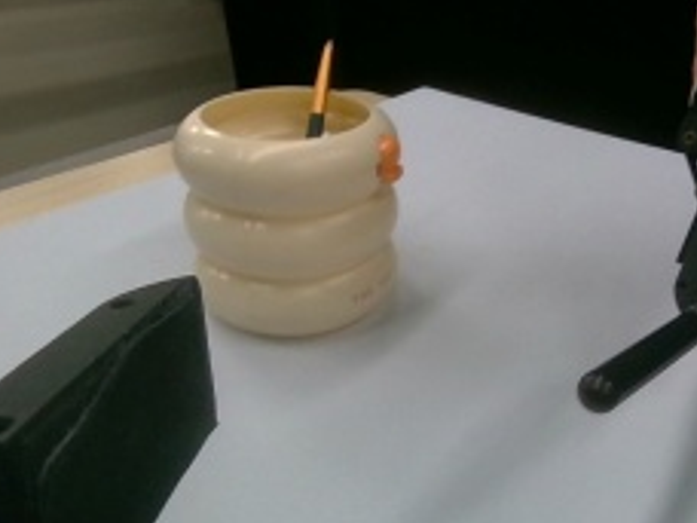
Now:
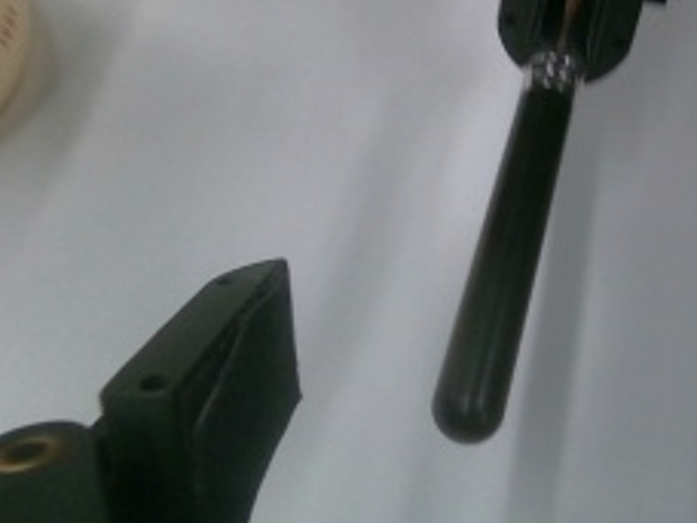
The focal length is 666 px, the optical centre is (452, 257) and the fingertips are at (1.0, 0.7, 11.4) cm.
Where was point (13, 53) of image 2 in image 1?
[380, 293]
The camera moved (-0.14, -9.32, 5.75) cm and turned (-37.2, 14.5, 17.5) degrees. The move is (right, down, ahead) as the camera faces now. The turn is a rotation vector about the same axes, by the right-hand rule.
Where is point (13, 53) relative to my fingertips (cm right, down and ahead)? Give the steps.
Match in image 1: (380, 293)
Lens distortion: small
Without the rotation = (380, 293) rotated by (37.2, -14.5, -17.5) degrees = (103, -142)
Shift in y = -142 − 53 = -195 px
Pixels from centre = -142 − 257 = -399 px
Depth = (focal length × move down − pixels from centre × move ahead) ÷ shift = (666 × (-9.32) − (-399) × 5.75) ÷ (-195) = (-6207.12 − (-2294.25)) ÷ (-195) = -3912.87 ÷ (-195) = 20.1 cm
Right of the camera ≈ -13.4 cm
Down from the camera ≈ -6.2 cm
From the fingertips = (right, down, depth) − fingertips = (-13.4, -6.2, 20.1) − (1.0, 0.7, 11.4) = (-14.4, -6.9, 8.7) cm
Between the fingers? no
